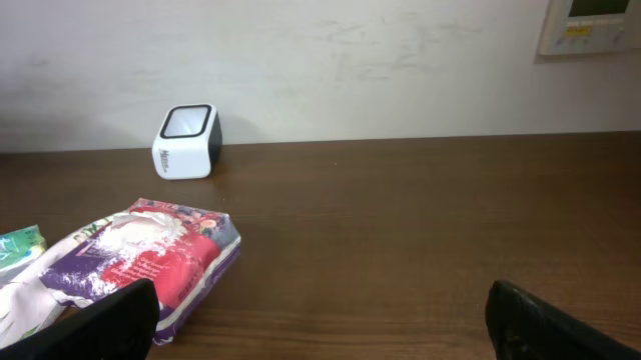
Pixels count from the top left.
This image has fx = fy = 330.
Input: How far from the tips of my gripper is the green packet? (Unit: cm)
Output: 38 cm
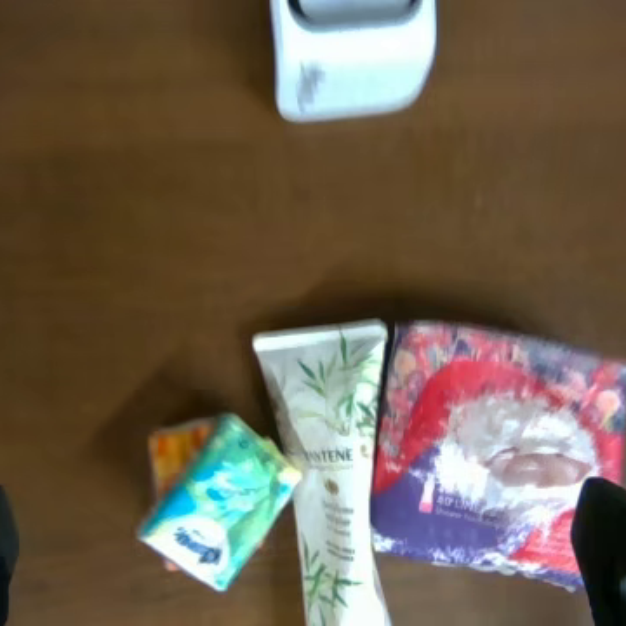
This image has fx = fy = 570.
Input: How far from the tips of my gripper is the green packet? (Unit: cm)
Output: 21 cm
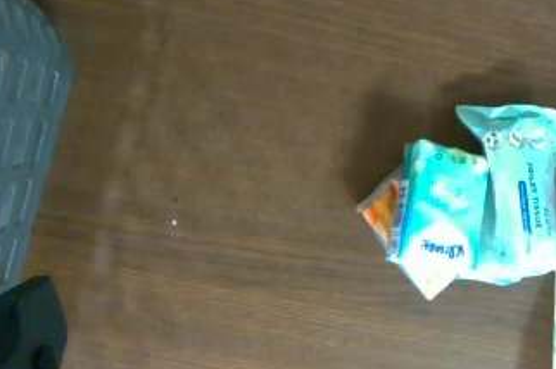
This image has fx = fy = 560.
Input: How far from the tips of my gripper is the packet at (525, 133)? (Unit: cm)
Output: 28 cm
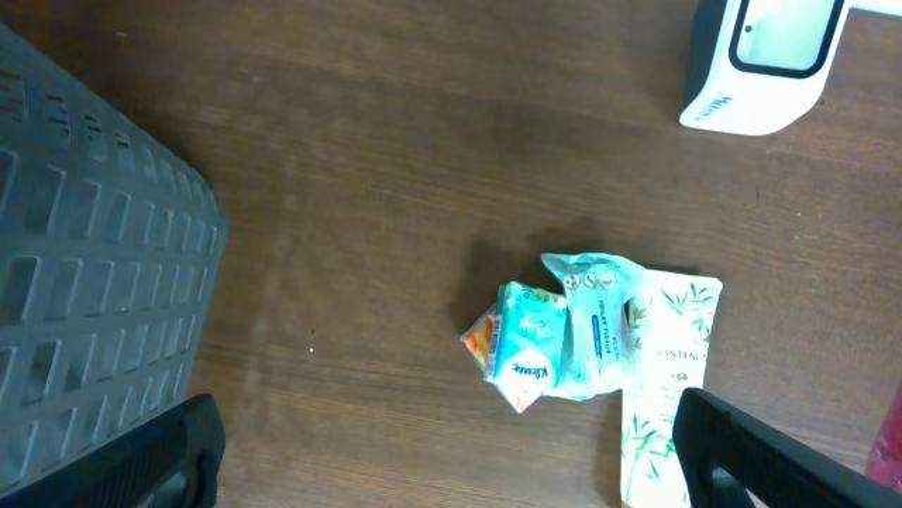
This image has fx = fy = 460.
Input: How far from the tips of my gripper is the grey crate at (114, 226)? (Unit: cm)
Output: 22 cm
